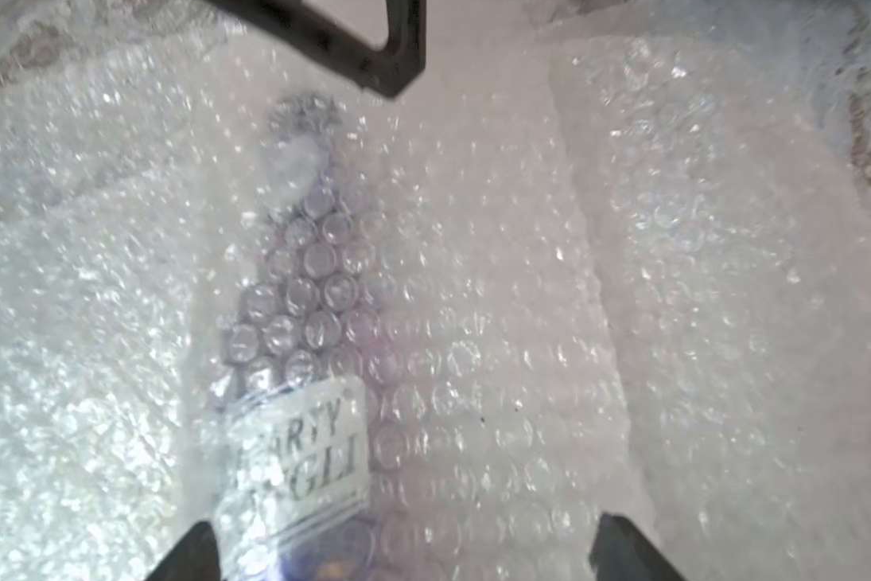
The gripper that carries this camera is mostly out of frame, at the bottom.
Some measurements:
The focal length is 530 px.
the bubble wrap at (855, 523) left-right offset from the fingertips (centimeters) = right by 13.1
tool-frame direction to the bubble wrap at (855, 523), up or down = down
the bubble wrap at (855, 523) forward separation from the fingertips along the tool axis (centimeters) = 4.7
